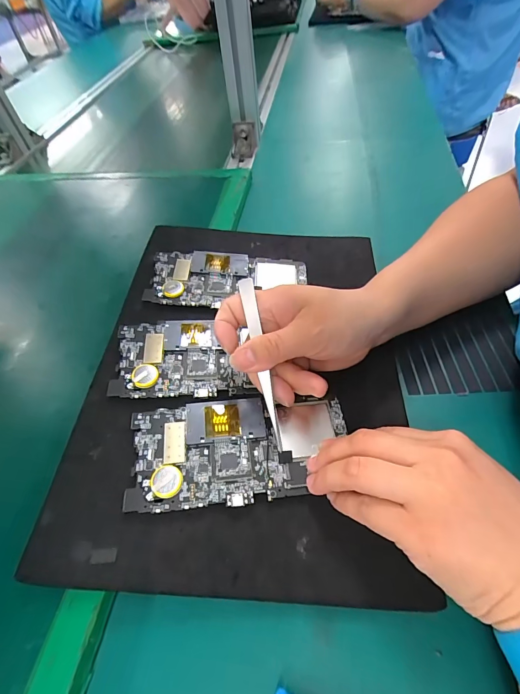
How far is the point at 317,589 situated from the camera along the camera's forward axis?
0.678 feet

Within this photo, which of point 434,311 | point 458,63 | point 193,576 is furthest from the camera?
point 458,63

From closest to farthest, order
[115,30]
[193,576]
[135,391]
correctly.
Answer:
[193,576], [135,391], [115,30]

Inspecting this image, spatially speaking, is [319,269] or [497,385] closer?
[497,385]

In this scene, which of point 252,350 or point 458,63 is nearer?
point 252,350

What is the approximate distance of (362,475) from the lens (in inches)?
7.48

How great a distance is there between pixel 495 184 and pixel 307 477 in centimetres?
31.9

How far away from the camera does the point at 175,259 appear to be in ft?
1.177

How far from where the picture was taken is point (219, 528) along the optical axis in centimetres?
22.7

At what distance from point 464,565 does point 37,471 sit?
77.2 centimetres

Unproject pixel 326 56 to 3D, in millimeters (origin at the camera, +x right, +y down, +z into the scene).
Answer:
(163, -714, 858)

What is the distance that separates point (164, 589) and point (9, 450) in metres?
0.656

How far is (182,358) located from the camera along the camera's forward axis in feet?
0.950

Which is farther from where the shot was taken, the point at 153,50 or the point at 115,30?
the point at 115,30

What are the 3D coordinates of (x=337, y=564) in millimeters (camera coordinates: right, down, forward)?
(47, 132, 213)

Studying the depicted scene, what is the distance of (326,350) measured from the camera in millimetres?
237

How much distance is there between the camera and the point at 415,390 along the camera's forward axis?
29.2cm

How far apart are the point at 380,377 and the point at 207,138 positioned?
121.5cm

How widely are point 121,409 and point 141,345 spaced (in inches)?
2.25

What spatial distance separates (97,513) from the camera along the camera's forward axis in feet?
0.728

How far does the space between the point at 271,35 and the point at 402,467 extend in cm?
122.6

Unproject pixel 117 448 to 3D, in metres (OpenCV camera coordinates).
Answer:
(-0.101, 0.072, 0.247)

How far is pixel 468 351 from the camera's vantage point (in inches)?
12.25
